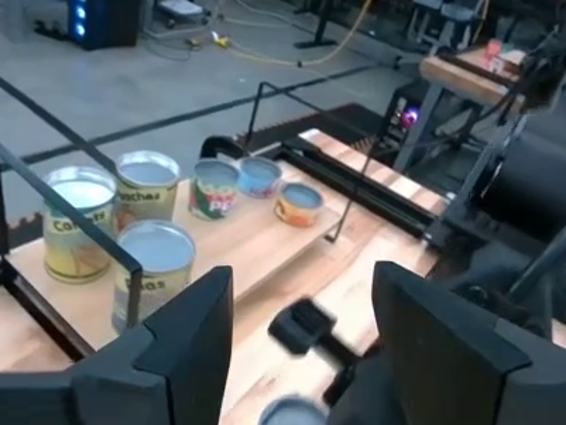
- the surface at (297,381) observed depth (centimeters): 49.8
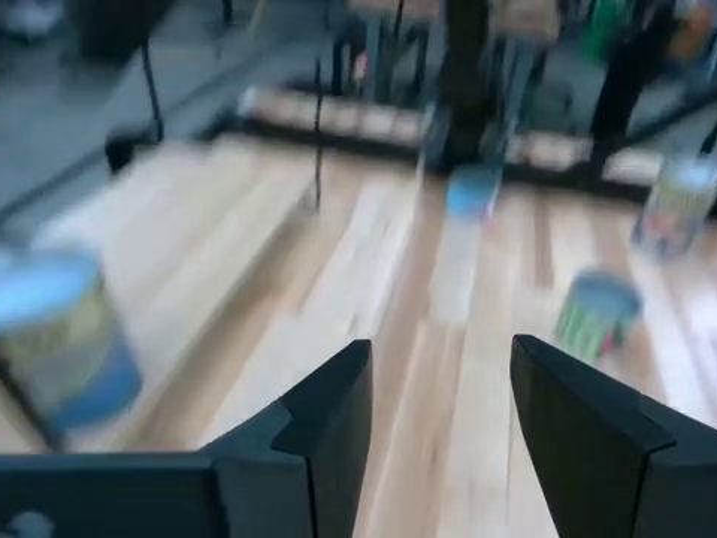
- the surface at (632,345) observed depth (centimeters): 44.2
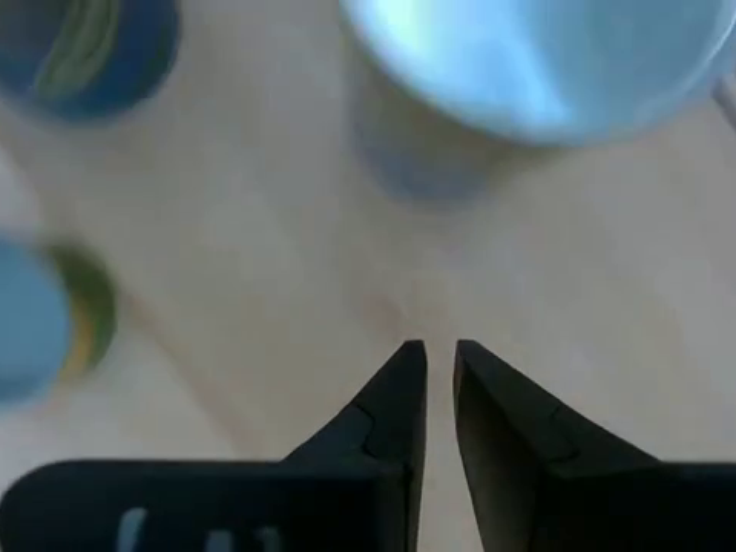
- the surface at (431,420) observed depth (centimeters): 16.8
